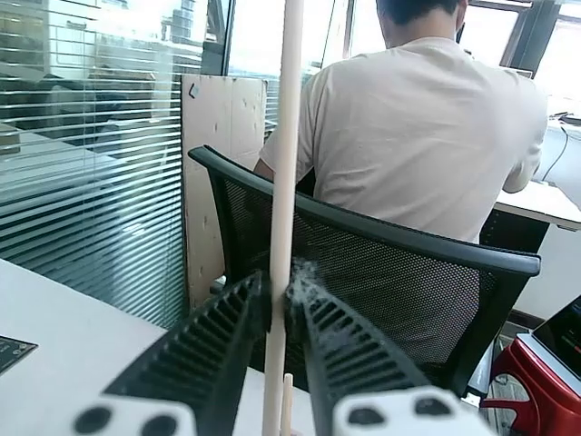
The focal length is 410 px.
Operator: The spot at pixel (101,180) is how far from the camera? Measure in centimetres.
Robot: 99.3 cm
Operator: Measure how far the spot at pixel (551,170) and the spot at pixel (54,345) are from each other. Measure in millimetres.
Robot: 2074 mm
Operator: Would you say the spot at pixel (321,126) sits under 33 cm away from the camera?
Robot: No
